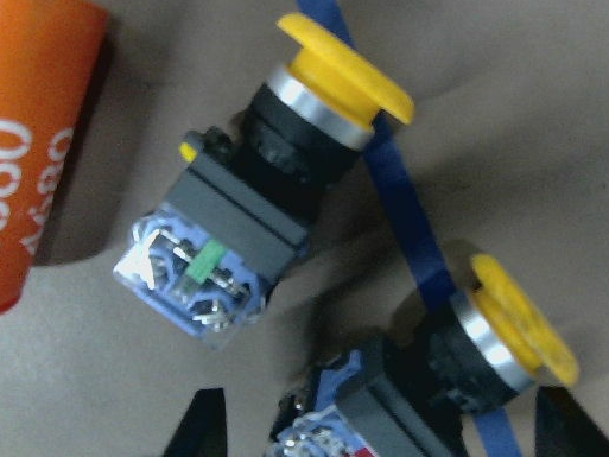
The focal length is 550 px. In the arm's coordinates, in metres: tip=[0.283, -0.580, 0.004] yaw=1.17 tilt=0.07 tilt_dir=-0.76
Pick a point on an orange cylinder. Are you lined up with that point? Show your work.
Orange cylinder: at (32, 35)
Spot straight below the gripper: (385, 399)
Gap right in the image ≈ -0.075 m
Gap up in the image ≈ 0.100 m
Image right, in the arm's axes = (cos(yaw), sin(yaw)) = (cos(1.17), sin(1.17)) = (0.390, 0.921)
Image up, in the arm's axes = (-sin(yaw), cos(yaw)) = (-0.921, 0.390)
Move = gap right × image right + gap up × image up = -0.075 × (0.390, 0.921) + 0.100 × (-0.921, 0.390) = (-0.121, -0.030) m
Target = tip + move = (0.283, -0.580) + (-0.121, -0.030) = (0.162, -0.610) m
Distance to move = √((-0.121)² + (-0.030)²) = 0.125 m
Lined up (within 0.02 m)? 0.125 ≥ 0.02, so no
